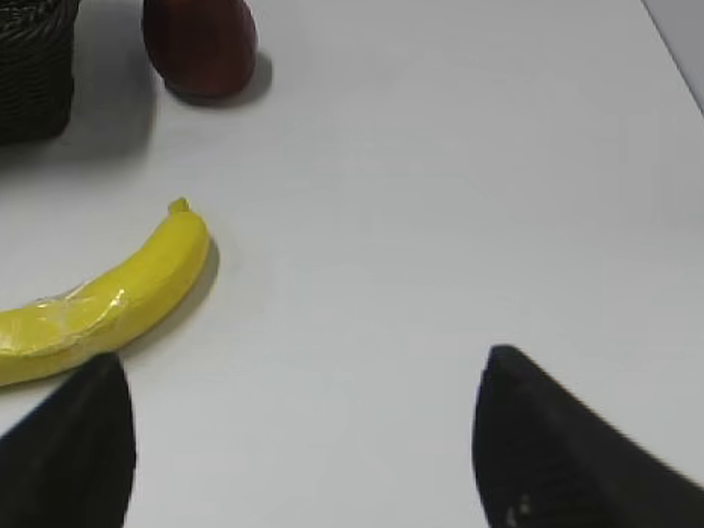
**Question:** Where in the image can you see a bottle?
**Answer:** not found

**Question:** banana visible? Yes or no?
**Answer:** yes

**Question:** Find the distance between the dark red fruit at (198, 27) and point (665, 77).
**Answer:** 31.4 cm

